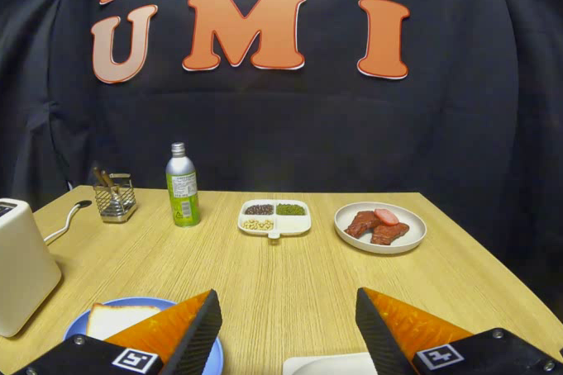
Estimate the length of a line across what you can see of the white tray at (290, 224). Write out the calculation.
True size ≈ 16.4 cm
Opposite edges: (237, 218), (311, 218)
Size in pixels = 311 - 237 = 74 px
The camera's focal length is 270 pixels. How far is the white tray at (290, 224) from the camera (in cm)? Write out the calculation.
Depth = focal length · true size / size in pixels = 270 · 16.4 / 74 = 59.8 cm
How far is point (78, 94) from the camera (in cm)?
77.5
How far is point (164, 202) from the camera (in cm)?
68.7
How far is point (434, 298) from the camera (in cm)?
34.5
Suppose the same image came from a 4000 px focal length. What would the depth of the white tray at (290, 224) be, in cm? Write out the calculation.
Depth = focal length · true size / size in pixels = 4000 · 16.4 / 74 = 886.5 cm
